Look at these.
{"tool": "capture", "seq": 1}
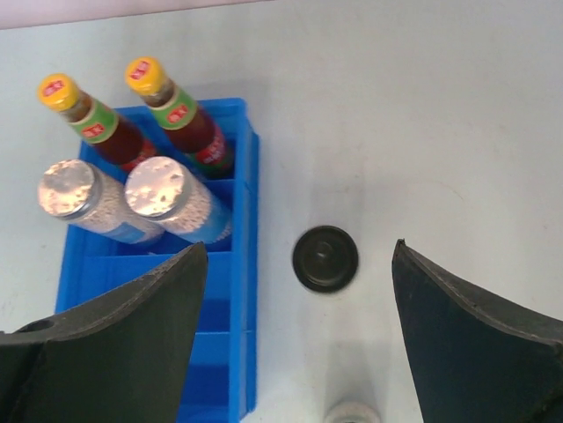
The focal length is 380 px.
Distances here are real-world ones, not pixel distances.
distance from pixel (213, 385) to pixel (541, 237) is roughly 40.8 cm
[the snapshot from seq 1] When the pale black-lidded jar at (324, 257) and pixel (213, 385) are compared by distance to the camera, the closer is the pale black-lidded jar at (324, 257).
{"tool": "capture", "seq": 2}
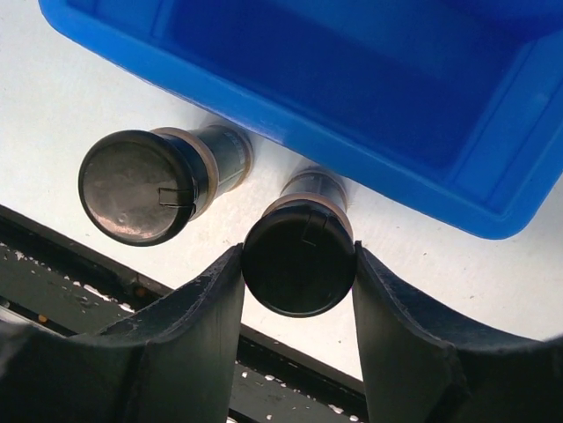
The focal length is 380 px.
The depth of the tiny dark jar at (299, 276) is 13.1 cm.
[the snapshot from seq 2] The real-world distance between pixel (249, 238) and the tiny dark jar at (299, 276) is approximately 2.2 cm.
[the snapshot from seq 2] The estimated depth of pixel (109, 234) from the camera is 13.8 cm.
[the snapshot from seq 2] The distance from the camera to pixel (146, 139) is 12.9 cm.
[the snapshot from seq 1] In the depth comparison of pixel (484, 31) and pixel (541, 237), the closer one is pixel (541, 237).
